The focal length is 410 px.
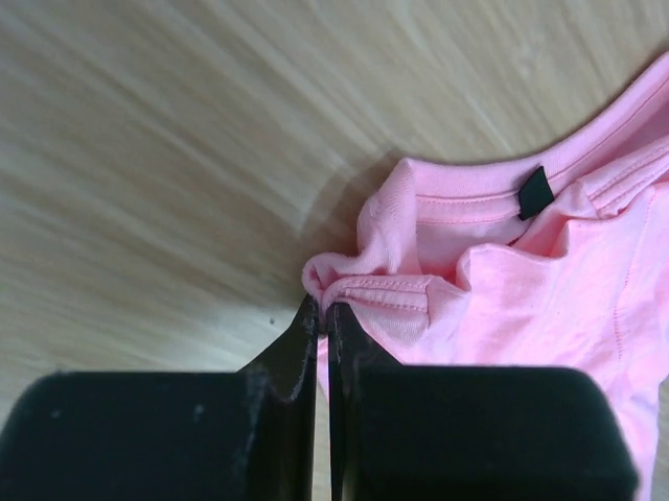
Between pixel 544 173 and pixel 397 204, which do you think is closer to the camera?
pixel 397 204

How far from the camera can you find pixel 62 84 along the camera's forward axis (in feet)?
0.316

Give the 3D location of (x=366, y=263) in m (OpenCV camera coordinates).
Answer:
(0.011, 0.004, 0.140)

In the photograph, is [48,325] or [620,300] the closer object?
[48,325]

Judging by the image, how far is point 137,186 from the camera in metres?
0.112

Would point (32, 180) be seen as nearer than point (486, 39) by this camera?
Yes

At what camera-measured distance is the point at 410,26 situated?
0.121m

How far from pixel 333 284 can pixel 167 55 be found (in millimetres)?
82

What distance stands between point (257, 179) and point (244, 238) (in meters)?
0.020

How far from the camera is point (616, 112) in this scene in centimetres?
16.5

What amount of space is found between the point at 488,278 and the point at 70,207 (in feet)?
0.477

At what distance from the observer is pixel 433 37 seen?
0.410 feet

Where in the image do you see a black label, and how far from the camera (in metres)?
(536, 193), 0.162 metres

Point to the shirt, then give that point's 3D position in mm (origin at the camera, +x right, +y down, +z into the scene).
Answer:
(544, 303), at (90, 22, 176)

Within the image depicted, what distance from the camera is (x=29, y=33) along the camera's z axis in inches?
3.56

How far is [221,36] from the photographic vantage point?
104 millimetres

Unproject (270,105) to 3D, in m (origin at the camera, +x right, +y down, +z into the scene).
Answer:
(-0.019, -0.042, 0.116)

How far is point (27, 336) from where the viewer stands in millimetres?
119

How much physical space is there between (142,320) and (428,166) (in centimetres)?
10.8
